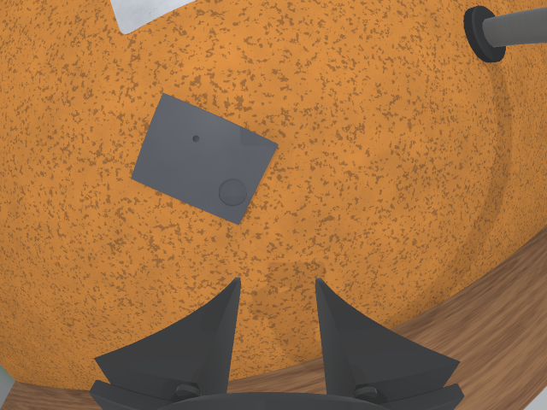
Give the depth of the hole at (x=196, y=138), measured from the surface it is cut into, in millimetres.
6 mm
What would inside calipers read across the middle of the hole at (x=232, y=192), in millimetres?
30 mm
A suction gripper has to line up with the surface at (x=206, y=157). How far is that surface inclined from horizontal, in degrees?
0 degrees
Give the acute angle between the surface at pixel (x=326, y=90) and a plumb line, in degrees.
90 degrees
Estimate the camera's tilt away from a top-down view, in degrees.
20 degrees
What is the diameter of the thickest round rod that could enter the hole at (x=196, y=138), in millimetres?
7 mm
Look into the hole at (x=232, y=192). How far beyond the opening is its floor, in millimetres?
5 mm
